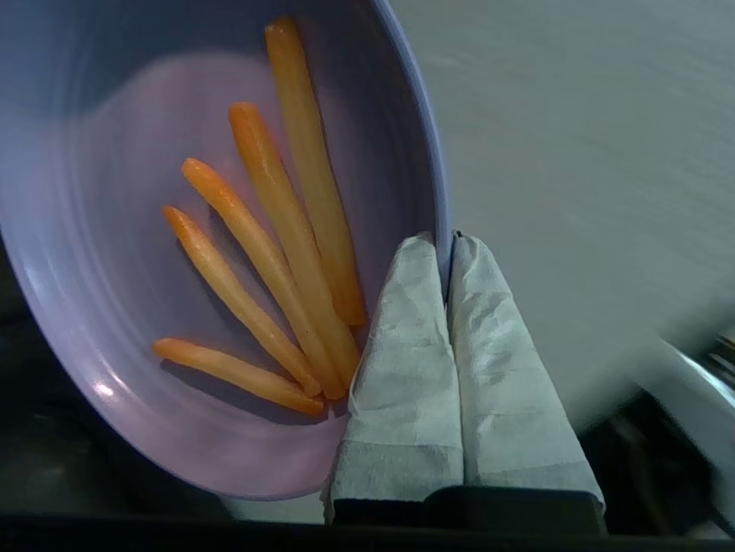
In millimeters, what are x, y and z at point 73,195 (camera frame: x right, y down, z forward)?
(-121, -33, 207)

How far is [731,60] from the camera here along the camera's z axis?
18.1 cm

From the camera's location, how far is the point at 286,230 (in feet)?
0.57

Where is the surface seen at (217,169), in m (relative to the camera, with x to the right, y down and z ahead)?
(-0.057, -0.041, 0.191)

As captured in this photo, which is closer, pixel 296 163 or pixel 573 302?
pixel 296 163

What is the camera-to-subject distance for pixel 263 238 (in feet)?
0.59

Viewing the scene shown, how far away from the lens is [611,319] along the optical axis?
8.49 inches

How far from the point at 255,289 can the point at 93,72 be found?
0.10 metres

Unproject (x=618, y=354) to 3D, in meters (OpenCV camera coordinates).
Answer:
(0.114, 0.036, 0.218)

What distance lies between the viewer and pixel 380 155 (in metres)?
0.16

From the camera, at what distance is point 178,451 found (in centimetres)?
19.2

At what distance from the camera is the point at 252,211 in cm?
18.5

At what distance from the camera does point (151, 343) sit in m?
0.21

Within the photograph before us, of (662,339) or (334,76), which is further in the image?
(662,339)

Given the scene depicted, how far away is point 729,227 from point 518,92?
10.4cm

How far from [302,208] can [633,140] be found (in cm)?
14.0

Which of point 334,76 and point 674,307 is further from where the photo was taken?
point 674,307

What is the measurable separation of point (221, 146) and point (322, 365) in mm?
91

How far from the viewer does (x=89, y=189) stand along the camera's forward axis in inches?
8.16

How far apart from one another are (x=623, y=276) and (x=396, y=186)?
12.1 centimetres

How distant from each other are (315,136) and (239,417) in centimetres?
11.5
